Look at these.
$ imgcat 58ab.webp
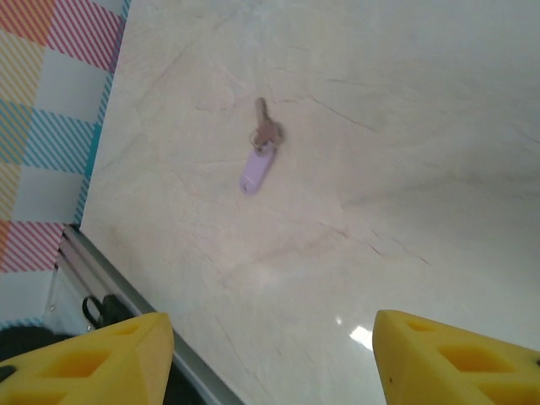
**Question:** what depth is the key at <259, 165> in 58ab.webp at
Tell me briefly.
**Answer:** 26 centimetres, roughly.

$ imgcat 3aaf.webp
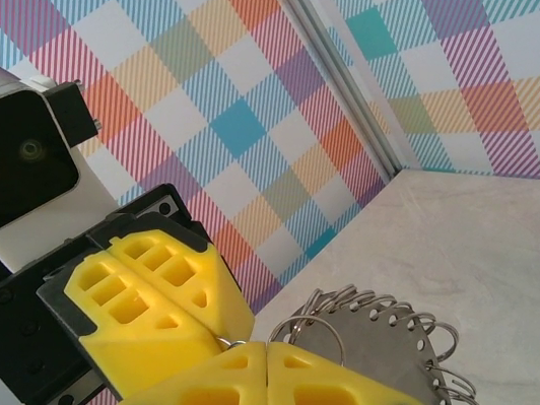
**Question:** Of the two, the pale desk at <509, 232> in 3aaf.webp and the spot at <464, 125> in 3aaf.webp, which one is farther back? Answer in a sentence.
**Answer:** The spot at <464, 125> in 3aaf.webp sits farther back.

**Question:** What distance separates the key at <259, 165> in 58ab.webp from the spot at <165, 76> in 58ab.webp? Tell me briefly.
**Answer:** Around 20 centimetres, point to point.

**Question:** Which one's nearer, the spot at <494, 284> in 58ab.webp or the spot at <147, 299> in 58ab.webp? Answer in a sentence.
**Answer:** I'd say the spot at <494, 284> in 58ab.webp.

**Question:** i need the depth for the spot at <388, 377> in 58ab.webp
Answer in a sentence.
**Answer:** It's 8 centimetres away.

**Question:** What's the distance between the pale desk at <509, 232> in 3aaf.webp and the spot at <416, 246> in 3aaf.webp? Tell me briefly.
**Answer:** Estimated: 14 centimetres.

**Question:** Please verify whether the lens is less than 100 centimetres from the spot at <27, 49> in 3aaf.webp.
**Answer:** yes

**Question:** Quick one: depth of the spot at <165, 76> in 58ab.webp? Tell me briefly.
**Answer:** Close to 38 centimetres.

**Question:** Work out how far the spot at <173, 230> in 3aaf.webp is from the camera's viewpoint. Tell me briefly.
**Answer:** About 15 centimetres.

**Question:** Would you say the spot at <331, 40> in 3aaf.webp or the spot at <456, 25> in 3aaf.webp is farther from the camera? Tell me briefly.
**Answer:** The spot at <331, 40> in 3aaf.webp, I'd say.

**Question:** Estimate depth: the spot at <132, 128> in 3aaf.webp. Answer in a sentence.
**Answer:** Its depth is about 71 centimetres.

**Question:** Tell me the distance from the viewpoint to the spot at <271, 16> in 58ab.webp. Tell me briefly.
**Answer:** About 27 centimetres from the camera.

